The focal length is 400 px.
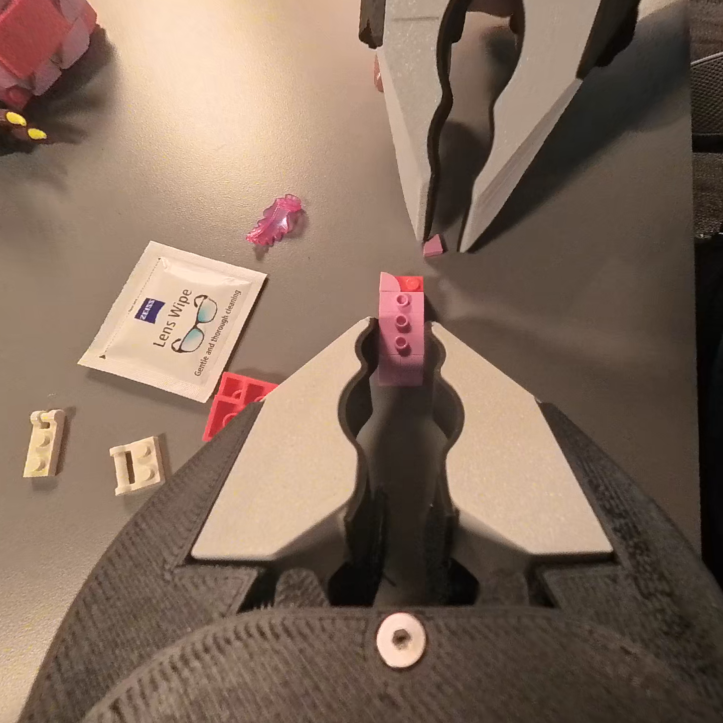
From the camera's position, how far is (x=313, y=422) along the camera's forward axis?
0.298 feet

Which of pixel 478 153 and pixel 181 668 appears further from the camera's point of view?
pixel 478 153

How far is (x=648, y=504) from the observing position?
0.216ft

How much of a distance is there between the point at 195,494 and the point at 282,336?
0.09 metres

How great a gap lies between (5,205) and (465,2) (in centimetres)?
19.6

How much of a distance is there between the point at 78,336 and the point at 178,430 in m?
0.06

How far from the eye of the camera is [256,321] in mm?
161

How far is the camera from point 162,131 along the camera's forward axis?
192 mm

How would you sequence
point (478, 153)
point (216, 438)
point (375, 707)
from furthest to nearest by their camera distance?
point (478, 153) → point (216, 438) → point (375, 707)

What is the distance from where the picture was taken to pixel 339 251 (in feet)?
0.55

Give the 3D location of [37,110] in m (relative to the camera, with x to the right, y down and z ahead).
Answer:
(-0.144, -0.113, 0.201)

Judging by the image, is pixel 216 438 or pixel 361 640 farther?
pixel 216 438

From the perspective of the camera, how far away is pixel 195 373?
0.15m

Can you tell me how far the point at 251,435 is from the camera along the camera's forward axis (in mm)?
89

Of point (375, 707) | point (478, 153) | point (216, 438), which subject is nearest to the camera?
point (375, 707)

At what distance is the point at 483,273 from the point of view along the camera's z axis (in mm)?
159

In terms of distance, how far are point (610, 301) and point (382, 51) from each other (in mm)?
122

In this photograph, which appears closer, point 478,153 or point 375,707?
point 375,707

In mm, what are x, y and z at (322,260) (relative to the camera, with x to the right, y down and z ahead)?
(-15, -41, 167)

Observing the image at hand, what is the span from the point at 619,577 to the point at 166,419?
0.476 feet

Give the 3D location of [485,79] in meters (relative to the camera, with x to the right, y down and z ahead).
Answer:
(0.060, -0.135, 0.189)

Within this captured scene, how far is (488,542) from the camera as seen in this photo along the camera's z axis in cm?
6.5
